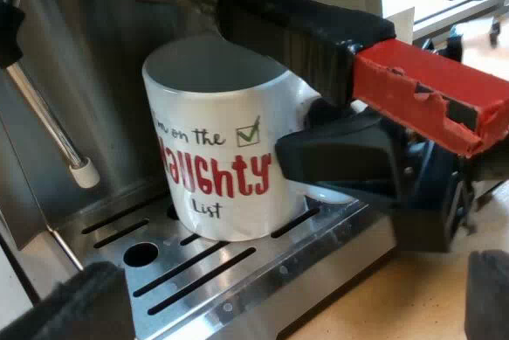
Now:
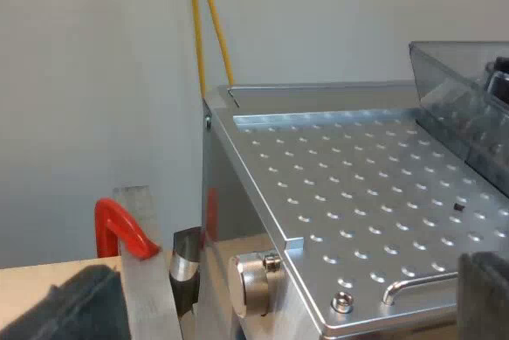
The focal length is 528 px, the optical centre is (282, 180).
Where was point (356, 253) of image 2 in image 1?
out of view
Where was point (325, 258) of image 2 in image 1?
out of view
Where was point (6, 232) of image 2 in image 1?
out of view
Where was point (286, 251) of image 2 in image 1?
out of view
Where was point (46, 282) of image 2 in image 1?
out of view
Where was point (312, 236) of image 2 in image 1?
out of view
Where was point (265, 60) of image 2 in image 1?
out of view
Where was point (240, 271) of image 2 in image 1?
out of view
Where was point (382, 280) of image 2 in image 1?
out of view
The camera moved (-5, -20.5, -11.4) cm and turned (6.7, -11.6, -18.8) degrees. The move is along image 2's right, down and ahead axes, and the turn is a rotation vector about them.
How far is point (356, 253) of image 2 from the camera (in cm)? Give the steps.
Same point in image 1: out of view, so can't triangulate
Depth by eye ≈ 27.6 cm
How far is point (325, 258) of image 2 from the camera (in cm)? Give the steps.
Same point in image 1: out of view, so can't triangulate
Depth by eye ≈ 27.0 cm
